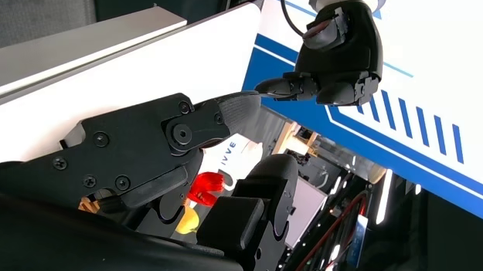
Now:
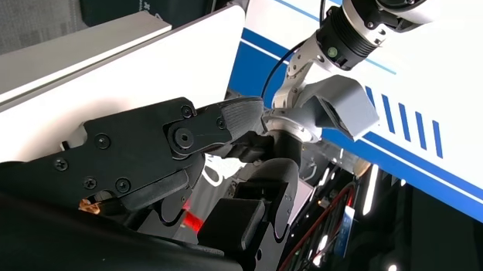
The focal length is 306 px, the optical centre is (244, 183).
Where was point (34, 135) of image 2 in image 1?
[35, 132]
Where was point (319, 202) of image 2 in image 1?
[331, 211]
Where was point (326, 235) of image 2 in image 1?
[338, 245]
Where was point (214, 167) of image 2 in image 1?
[228, 170]
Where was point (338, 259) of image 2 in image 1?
[350, 269]
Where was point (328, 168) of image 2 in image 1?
[339, 177]
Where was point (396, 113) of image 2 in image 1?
[414, 117]
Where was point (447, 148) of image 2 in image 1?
[469, 154]
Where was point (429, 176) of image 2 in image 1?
[449, 183]
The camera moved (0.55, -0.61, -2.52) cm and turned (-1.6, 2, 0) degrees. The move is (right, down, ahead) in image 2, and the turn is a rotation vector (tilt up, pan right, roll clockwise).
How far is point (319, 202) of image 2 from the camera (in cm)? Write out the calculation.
In image 1: (331, 211)
Lens distortion: small
Corrected for the turn = (331, 211) rotated by (1.6, -2, 0) degrees = (319, 202)
Shift in x = 319 - 319 = 0 px, too small to triangulate
Estimated depth ≈ 499.6 cm
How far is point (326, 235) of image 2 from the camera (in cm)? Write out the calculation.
In image 1: (338, 245)
Lens distortion: small
Corrected for the turn = (338, 245) rotated by (1.6, -2, 0) degrees = (326, 236)
Shift in y = 236 - 235 = 1 px, too small to triangulate
Estimated depth ≈ 463.1 cm
